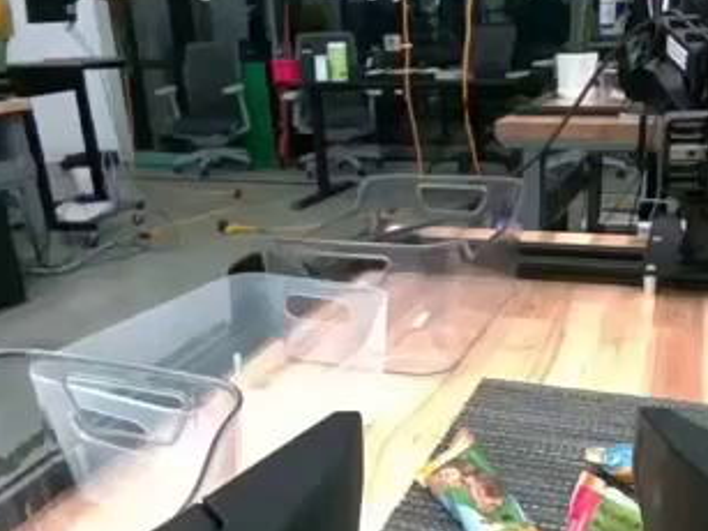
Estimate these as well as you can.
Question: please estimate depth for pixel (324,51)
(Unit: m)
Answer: Somewhere near 4.568 meters.

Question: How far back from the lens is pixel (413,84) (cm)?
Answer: Roughly 464.0 centimeters.

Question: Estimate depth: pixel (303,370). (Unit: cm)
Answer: Its depth is about 58.9 centimeters.

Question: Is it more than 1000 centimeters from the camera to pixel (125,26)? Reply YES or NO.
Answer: NO

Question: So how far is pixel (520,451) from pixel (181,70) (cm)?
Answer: ~513.6 centimeters

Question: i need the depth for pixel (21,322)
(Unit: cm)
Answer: Roughly 316.4 centimeters.

